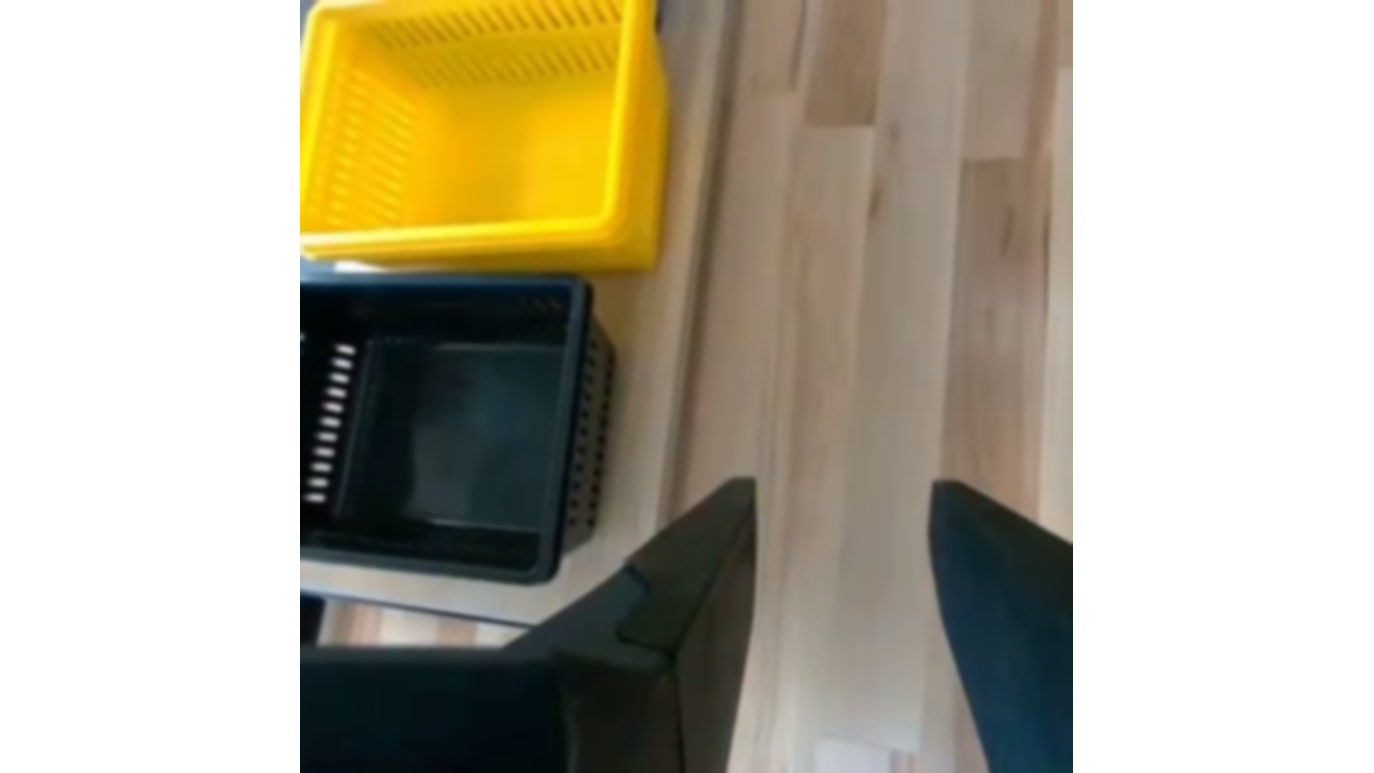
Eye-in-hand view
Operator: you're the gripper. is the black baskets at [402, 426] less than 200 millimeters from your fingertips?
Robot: no
